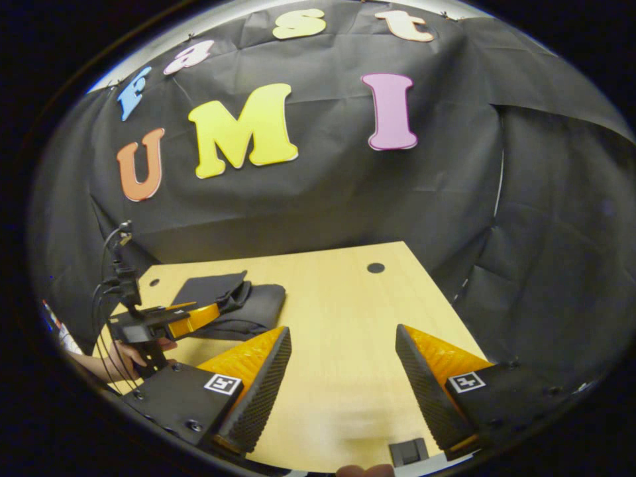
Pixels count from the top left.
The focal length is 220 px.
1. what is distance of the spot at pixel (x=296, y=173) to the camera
About 61.9 cm
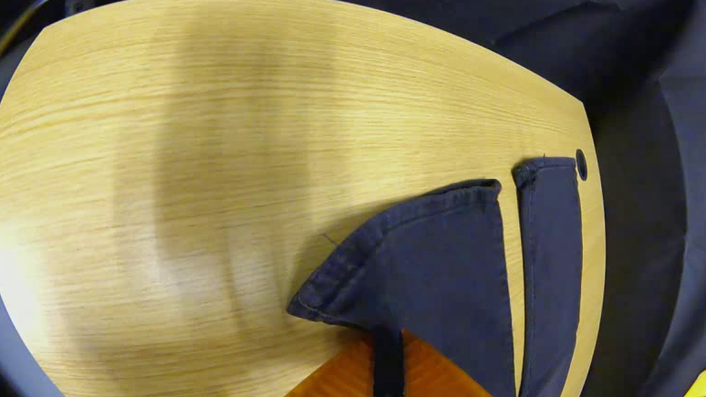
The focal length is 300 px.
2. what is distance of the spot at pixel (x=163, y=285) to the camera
About 11.2 cm
